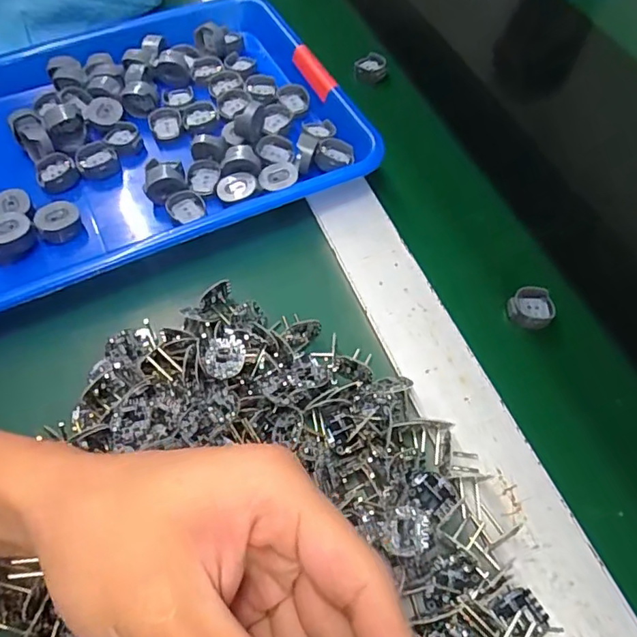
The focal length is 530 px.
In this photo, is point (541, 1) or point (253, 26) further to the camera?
point (541, 1)

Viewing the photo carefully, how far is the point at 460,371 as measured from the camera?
1.050 feet

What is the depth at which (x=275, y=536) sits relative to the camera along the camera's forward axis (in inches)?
5.80

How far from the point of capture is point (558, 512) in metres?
0.278

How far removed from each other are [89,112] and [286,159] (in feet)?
0.522

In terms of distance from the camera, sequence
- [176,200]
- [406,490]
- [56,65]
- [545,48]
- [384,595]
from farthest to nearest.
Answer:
[545,48] > [56,65] > [176,200] > [406,490] > [384,595]

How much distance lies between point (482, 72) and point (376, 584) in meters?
1.364

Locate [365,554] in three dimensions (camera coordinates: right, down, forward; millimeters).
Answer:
(13, 65, 146)

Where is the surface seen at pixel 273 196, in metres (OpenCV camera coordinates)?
(-0.030, -0.082, 0.357)

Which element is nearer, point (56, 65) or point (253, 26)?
point (56, 65)

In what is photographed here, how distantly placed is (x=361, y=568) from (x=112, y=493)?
0.078 m

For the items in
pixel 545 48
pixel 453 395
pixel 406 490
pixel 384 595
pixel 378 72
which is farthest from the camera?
pixel 545 48

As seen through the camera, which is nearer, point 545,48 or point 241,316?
point 241,316

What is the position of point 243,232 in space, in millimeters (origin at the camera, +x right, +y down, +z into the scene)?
(-54, -62, 377)

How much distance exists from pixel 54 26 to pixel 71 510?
44.6 centimetres

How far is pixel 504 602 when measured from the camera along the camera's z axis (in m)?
0.252

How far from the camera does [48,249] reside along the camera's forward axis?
0.360 meters

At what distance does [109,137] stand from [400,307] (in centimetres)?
25.9

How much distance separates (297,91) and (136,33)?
5.89 inches

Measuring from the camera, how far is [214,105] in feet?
1.394

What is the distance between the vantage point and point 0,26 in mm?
438

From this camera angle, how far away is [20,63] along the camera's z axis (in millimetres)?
442

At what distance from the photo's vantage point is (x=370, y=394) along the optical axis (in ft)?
0.974
